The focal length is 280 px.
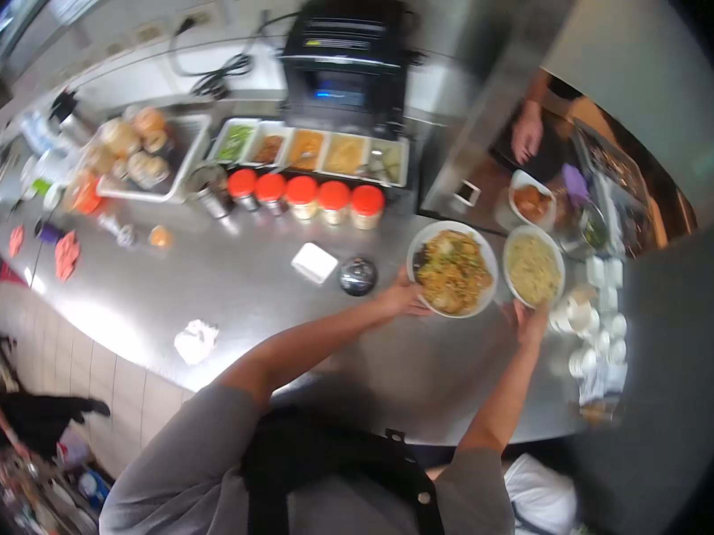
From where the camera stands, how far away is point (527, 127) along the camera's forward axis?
567 mm

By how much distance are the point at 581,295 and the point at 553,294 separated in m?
0.102

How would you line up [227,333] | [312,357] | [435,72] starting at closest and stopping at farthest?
[312,357]
[435,72]
[227,333]

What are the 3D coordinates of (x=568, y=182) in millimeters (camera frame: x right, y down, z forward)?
(693, -268, 662)

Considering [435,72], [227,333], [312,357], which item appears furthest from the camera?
[227,333]

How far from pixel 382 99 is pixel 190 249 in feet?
1.873

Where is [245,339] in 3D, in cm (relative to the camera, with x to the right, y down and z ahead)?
(-23.9, 15.7, 54.5)

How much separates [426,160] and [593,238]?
0.590 metres

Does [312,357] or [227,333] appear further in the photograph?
[227,333]

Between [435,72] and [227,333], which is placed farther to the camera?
[227,333]

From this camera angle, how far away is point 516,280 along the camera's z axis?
0.557m

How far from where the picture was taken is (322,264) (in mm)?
561

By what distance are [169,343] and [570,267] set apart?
46.25 inches

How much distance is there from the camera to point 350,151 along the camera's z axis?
58.3 centimetres

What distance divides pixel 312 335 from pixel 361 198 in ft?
0.972

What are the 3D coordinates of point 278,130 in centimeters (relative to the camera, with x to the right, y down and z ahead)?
(-18.8, -33.5, 58.8)

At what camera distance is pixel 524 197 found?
603 mm

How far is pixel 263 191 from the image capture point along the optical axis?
546mm

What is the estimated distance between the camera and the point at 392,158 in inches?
24.13

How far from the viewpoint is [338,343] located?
407mm

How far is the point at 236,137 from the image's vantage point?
23.09 inches

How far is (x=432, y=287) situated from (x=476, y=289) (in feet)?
0.318
